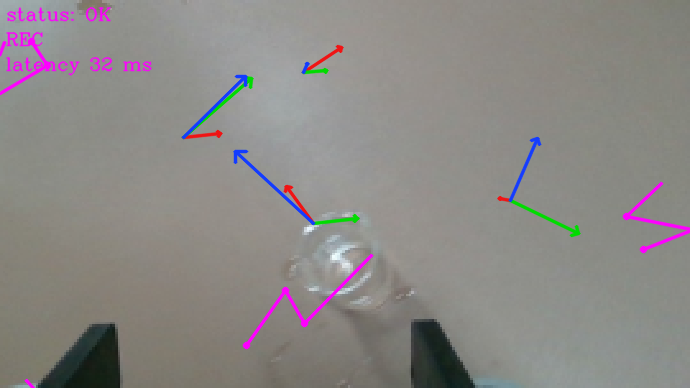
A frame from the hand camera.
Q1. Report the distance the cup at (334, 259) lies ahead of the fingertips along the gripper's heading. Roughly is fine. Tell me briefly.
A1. Something like 0.18 metres.

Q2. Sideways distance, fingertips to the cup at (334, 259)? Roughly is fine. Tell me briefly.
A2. 0.04 metres to the right, more or less.

